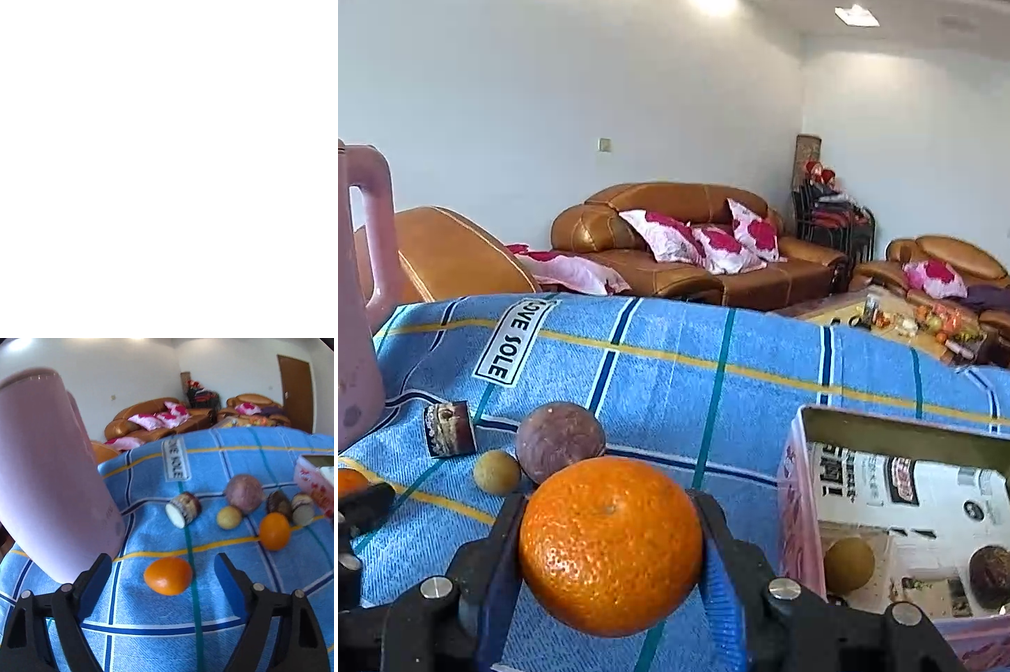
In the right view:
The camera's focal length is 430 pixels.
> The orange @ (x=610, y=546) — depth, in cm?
Approximately 8.1 centimetres.
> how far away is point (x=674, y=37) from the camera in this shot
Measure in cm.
Depth: 260.1 centimetres.
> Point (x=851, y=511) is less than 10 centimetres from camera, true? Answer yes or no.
No.
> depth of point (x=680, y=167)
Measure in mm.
Around 2998 millimetres.
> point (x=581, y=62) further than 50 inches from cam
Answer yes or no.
Yes.
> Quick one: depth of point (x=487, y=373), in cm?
28.8 centimetres, roughly.
